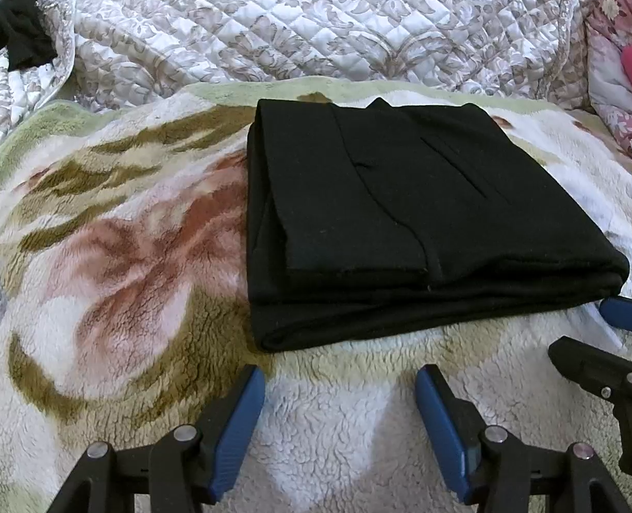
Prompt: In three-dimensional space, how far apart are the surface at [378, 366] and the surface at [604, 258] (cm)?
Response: 13.7 centimeters

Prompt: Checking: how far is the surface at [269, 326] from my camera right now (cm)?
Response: 11.5 centimeters

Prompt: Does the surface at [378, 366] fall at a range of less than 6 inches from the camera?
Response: yes

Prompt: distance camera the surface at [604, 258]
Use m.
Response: 0.117 meters

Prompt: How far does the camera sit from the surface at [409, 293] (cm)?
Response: 11.3 centimeters

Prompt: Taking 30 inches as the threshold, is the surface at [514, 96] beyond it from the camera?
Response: no

